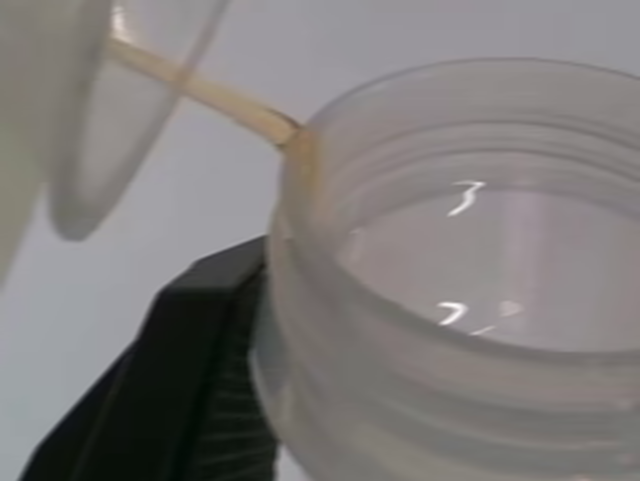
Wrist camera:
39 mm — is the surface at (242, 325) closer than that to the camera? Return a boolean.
False
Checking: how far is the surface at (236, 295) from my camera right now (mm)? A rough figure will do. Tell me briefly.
78 mm, roughly.
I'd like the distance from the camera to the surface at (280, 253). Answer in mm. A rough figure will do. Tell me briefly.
About 80 mm from the camera.
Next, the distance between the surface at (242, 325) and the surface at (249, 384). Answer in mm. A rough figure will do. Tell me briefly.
About 5 mm apart.
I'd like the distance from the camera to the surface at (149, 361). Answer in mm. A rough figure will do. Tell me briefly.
About 73 mm from the camera.
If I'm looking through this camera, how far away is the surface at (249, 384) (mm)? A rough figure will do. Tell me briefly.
Around 76 mm.
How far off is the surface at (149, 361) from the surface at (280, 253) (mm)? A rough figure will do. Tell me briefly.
Straight line: 16 mm.
